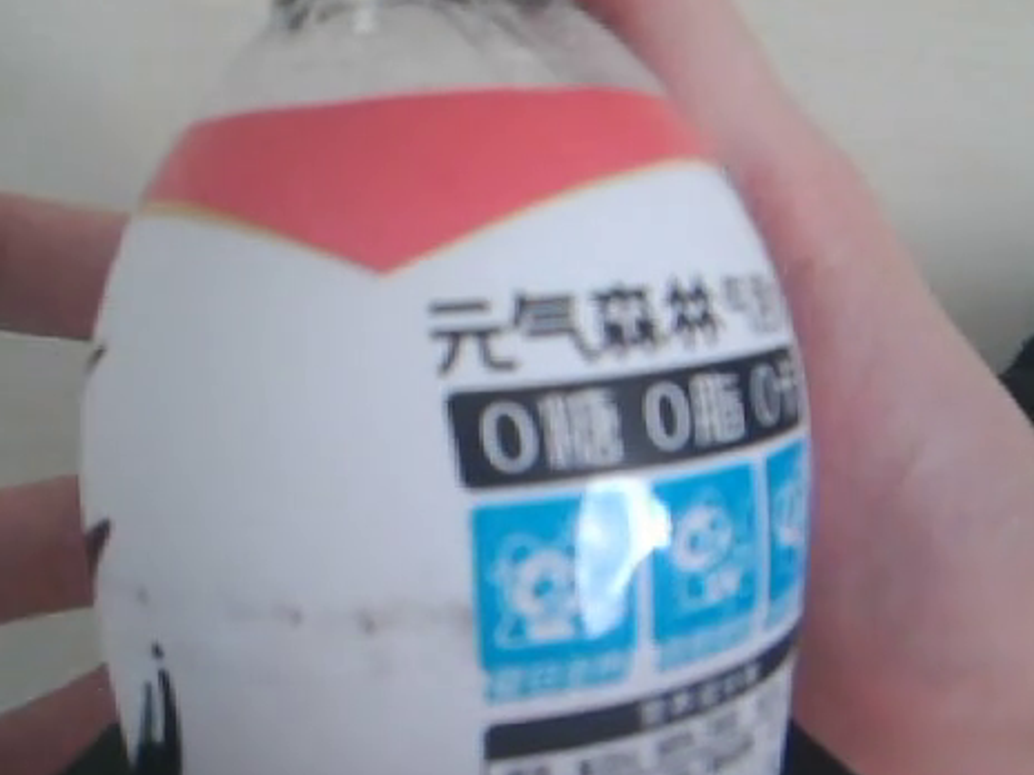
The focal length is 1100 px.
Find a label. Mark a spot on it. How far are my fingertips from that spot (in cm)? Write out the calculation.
Where the fingertips would meet: pixel (446, 757), depth ≈ 12.0 cm
Label: pixel (457, 575), depth ≈ 7.2 cm
Forward = object depth - fingertip depth = 7.2 - 12.0 = -4.8 cm
Right of the fingertips ≈ 0.1 cm
Down from the fingertips ≈ -2.5 cm
Total distance = sqrt(forward^2 + right^2 + down^2) = sqrt((-4.8)^2 + 0.1^2 + (-2.5)^2) = 5.4 cm
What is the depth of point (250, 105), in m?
0.081
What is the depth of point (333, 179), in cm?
7.5
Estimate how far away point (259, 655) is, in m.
0.075
